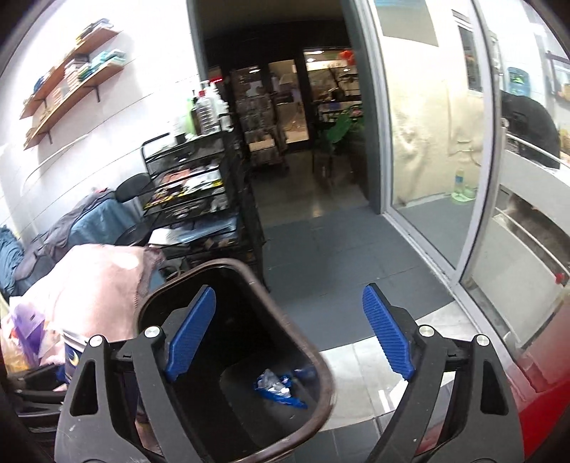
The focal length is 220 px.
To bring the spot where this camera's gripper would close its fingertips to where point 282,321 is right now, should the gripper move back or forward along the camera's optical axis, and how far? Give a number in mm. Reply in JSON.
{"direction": "forward", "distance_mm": 112}

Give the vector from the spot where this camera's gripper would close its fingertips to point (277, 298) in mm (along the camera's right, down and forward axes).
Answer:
(-61, 314, 951)

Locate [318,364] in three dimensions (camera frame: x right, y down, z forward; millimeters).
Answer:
(29, 133, 187)

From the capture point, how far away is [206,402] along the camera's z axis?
0.312 meters

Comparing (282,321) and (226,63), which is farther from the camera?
(226,63)

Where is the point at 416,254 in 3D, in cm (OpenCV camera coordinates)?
(74.5, 14.2, 112.7)

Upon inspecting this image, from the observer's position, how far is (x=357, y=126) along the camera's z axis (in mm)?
1834

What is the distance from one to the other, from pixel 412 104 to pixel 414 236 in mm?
866

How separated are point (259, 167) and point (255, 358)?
123.51 inches

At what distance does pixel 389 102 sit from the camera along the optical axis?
1.072 meters

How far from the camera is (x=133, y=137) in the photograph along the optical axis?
1031 millimetres

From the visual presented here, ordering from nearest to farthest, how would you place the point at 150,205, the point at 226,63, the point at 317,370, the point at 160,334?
1. the point at 160,334
2. the point at 317,370
3. the point at 150,205
4. the point at 226,63

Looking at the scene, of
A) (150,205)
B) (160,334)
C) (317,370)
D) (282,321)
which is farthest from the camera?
(150,205)

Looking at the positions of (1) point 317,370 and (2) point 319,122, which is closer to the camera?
(1) point 317,370

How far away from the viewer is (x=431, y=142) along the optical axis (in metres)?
1.246

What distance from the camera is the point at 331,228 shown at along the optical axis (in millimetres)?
1547

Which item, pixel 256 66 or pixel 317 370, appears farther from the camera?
pixel 256 66

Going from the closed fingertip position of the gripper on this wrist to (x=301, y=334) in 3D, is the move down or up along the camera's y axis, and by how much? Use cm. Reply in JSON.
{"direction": "down", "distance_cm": 7.9}

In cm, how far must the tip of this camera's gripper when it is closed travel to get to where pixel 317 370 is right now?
11.8

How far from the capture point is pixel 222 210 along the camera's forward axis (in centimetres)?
68.3

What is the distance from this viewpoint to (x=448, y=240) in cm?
107.4

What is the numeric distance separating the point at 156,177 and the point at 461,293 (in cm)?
142.2

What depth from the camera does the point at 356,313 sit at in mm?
913

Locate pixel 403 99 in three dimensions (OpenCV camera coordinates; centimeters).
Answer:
(72.6, -83.3, 107.6)

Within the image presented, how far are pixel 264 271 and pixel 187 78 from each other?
124.1 centimetres

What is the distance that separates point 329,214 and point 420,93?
118.5 centimetres

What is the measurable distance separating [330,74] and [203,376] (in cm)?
455.9
